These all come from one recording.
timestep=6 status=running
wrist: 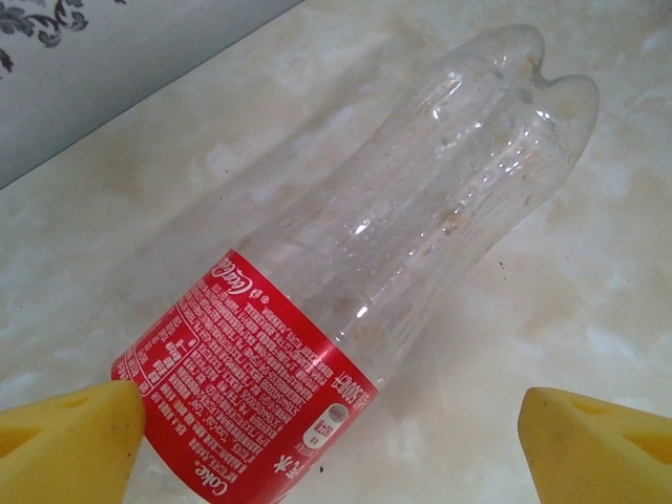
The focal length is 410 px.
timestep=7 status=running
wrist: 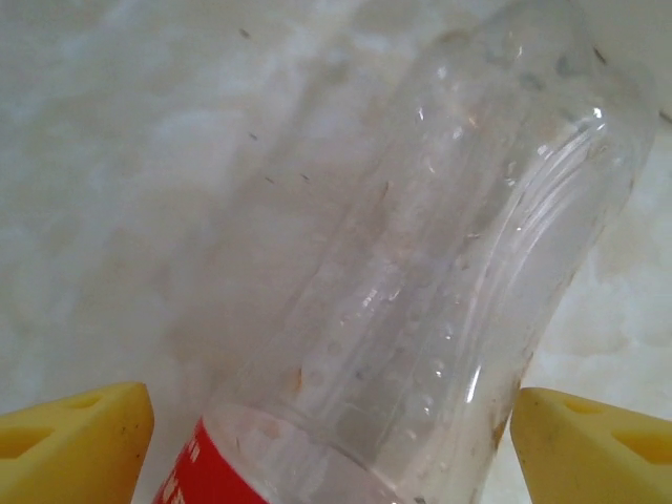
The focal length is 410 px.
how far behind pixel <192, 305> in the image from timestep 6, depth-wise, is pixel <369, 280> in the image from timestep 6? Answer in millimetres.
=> 57
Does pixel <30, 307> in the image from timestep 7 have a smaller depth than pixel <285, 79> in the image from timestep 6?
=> yes
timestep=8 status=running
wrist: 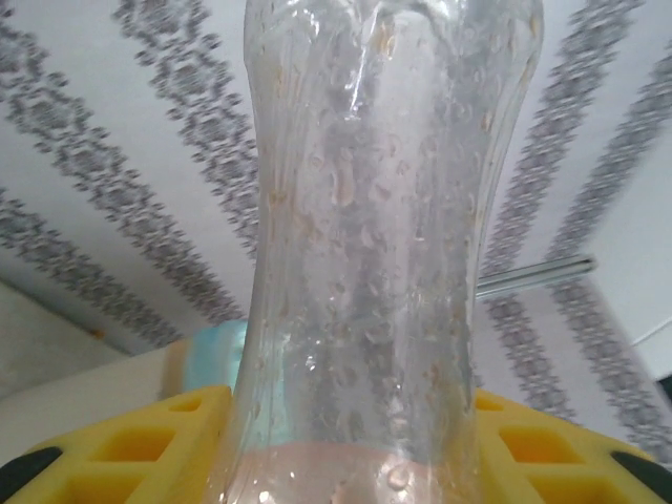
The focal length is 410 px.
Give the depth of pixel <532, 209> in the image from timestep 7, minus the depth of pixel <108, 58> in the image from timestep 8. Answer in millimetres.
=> -204
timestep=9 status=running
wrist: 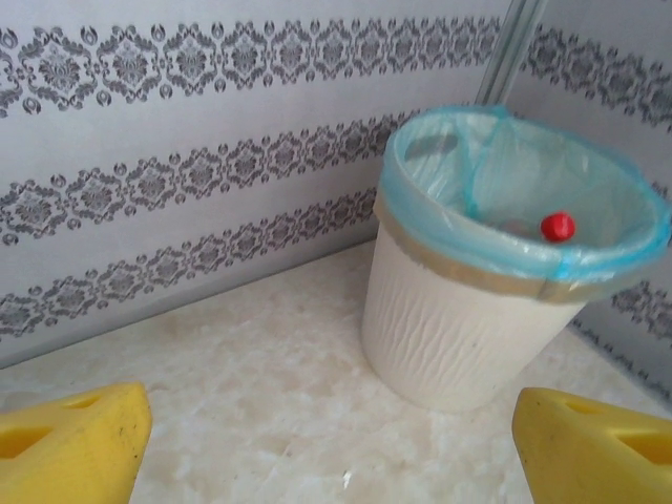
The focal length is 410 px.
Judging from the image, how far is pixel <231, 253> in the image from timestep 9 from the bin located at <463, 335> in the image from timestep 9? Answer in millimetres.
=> 359
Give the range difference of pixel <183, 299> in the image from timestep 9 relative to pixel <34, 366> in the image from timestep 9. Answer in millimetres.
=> 111
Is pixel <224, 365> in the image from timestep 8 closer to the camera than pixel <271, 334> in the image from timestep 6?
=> no
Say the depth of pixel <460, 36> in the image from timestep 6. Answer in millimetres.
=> 198
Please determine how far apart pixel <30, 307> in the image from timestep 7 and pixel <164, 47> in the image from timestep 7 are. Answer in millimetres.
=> 100
